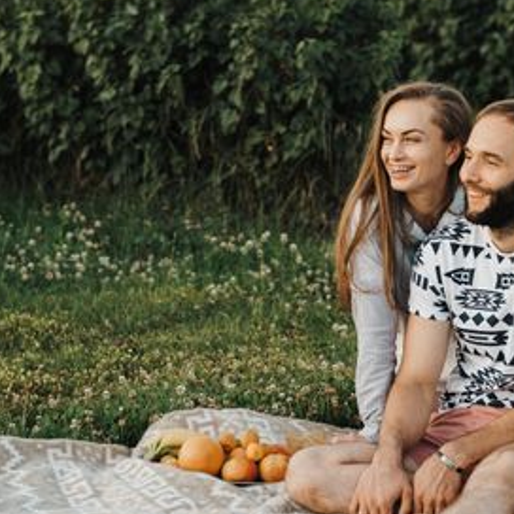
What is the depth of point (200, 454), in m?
6.824
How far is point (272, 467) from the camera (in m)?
6.805
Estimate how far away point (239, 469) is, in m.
6.820
